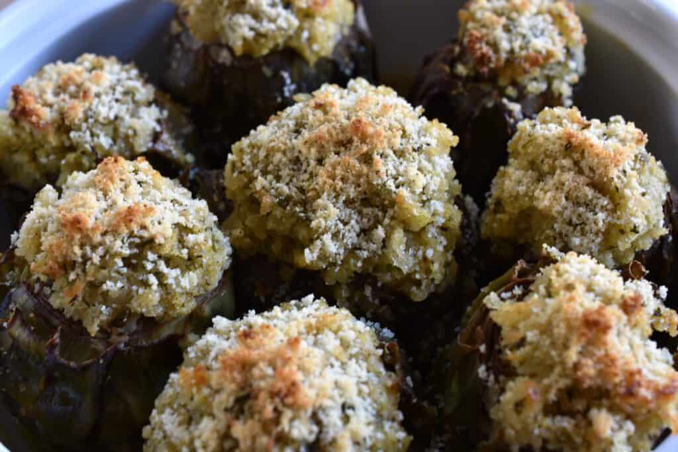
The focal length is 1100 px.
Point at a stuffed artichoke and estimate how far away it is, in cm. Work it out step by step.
Location: (348, 200)
Edge pixels: (228, 158), (464, 241)
Span in pixels = sqrt((464 - 228)^2 + (241 - 158)^2) = 250 px
Real span ≈ 6.5 cm
Depth = focal length * real span / span in pixels = 1100 * 6.5 / 250 = 28.6 cm
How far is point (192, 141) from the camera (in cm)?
33.8
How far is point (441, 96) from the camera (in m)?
0.329
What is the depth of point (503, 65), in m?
0.318
